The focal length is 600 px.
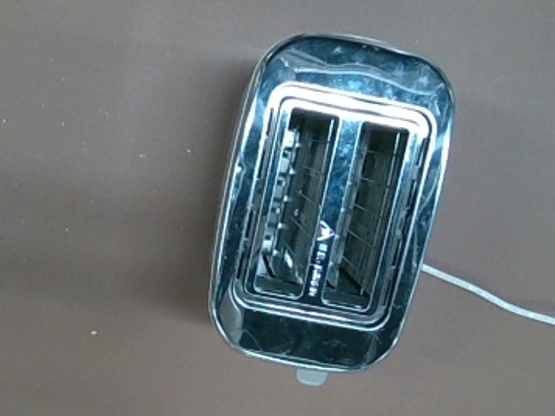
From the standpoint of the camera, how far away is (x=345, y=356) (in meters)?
0.469

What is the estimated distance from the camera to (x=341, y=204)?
1.472 feet

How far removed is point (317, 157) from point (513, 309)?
33.7 cm

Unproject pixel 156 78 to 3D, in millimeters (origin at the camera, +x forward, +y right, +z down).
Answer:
(600, -123, -131)

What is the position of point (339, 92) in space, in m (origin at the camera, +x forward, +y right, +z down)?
(0.434, 0.043, -0.082)

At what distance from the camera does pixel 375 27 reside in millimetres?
613

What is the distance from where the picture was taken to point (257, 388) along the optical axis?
0.650m

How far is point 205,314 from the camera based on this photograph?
2.082 feet

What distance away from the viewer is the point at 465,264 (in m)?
0.652

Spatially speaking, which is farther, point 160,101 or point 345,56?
point 160,101

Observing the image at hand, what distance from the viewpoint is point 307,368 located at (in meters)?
0.470

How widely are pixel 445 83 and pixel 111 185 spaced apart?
340mm

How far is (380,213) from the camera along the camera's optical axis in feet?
1.569

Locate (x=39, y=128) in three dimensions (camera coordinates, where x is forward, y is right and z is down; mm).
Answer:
(594, -243, -82)

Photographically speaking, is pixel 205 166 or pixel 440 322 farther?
pixel 440 322

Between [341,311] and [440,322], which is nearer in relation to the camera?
[341,311]

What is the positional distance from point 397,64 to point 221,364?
0.368 meters

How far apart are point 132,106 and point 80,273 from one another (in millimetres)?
184

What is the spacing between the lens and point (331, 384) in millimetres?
657

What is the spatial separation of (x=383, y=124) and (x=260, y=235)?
0.120 m

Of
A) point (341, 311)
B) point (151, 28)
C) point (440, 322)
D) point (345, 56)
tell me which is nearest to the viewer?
point (345, 56)

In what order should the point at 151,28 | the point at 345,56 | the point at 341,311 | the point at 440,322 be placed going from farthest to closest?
1. the point at 440,322
2. the point at 151,28
3. the point at 341,311
4. the point at 345,56

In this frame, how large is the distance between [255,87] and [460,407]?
0.443 meters
